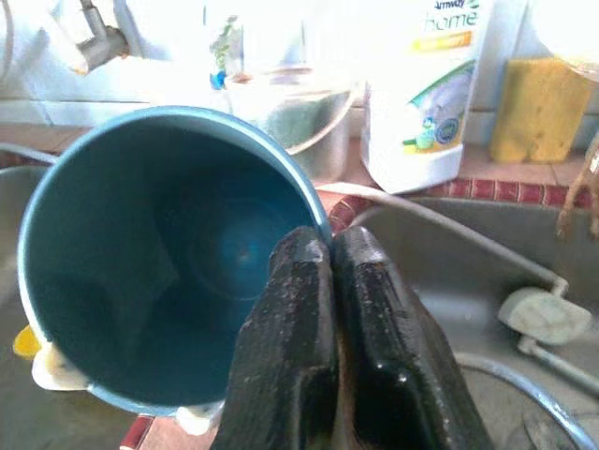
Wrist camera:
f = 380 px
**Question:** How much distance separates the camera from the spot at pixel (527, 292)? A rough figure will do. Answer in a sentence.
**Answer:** The spot at pixel (527, 292) is at a depth of 373 millimetres.

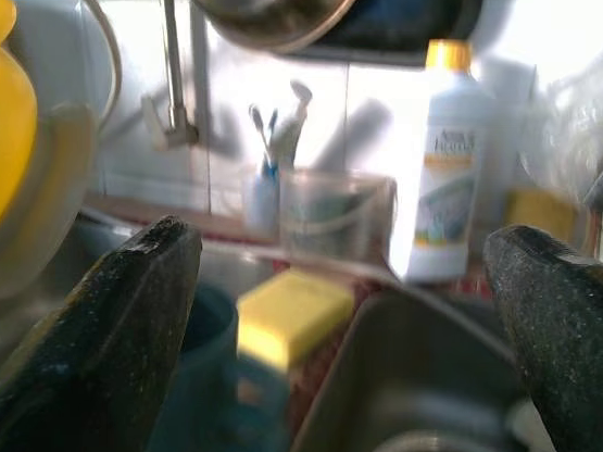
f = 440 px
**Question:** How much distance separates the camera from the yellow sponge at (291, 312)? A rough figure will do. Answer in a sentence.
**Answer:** The yellow sponge at (291, 312) is at a depth of 350 millimetres.

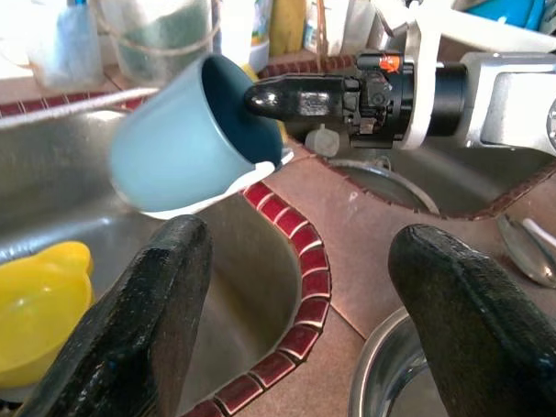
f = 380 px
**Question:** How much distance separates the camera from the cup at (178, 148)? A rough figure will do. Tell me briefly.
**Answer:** The cup at (178, 148) is at a depth of 216 millimetres.

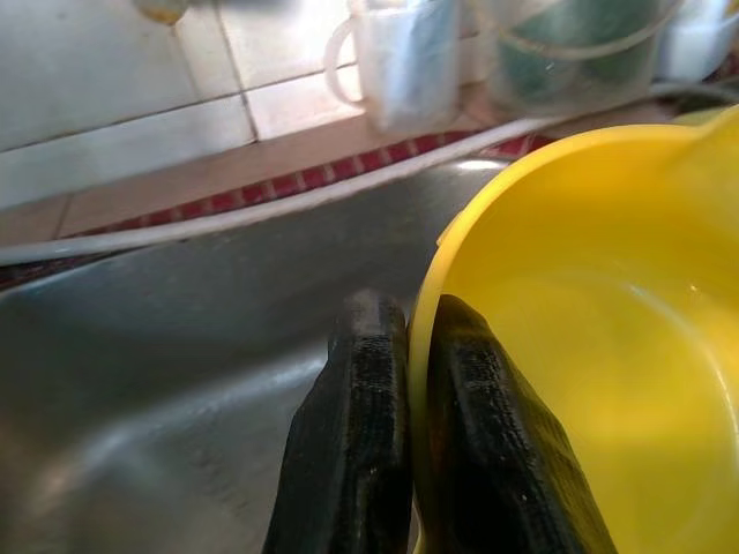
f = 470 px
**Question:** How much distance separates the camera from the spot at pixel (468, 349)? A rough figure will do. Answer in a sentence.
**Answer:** The spot at pixel (468, 349) is at a depth of 70 millimetres.

